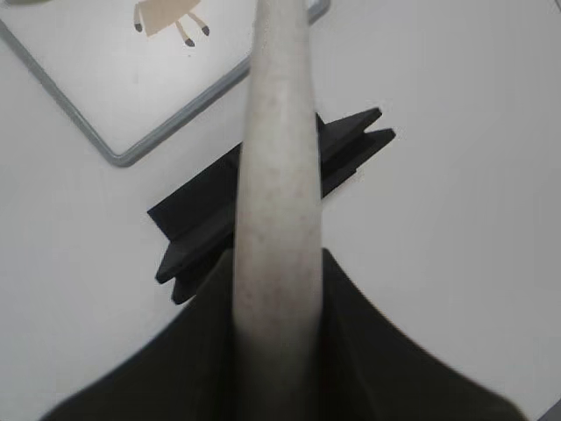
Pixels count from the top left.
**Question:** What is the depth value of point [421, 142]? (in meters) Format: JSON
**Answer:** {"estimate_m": 0.377}

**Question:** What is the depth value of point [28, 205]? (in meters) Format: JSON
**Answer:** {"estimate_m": 0.328}

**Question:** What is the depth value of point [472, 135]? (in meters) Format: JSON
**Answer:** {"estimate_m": 0.384}

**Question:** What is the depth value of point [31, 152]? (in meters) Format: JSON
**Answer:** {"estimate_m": 0.325}

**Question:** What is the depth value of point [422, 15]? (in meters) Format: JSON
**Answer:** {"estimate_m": 0.367}

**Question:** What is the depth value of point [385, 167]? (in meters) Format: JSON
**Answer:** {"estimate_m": 0.374}

